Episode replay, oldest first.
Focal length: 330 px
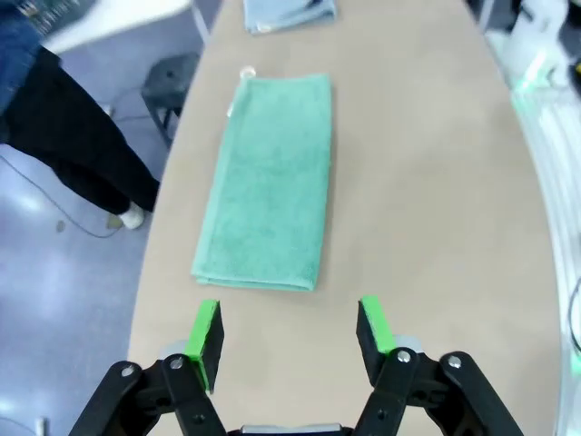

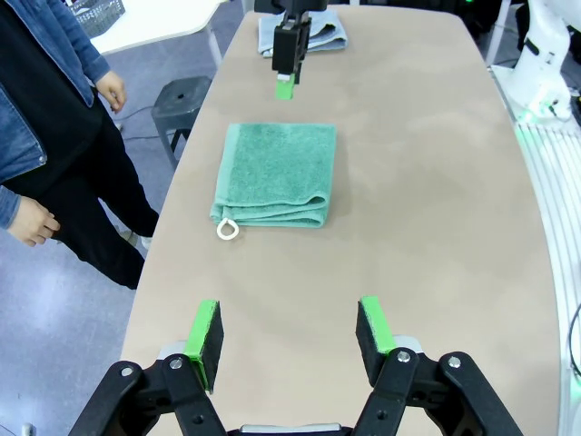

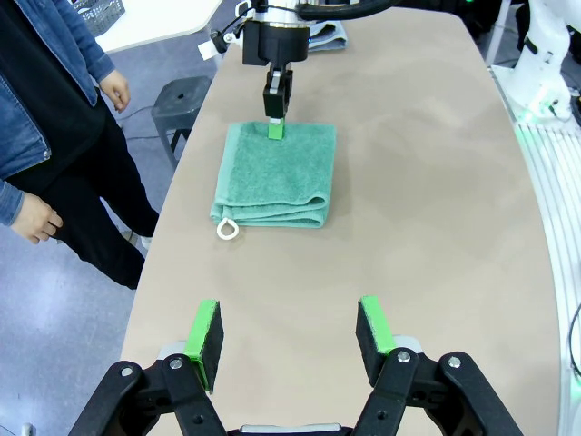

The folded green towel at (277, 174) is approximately 17 cm in width.
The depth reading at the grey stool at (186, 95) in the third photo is 137 cm.
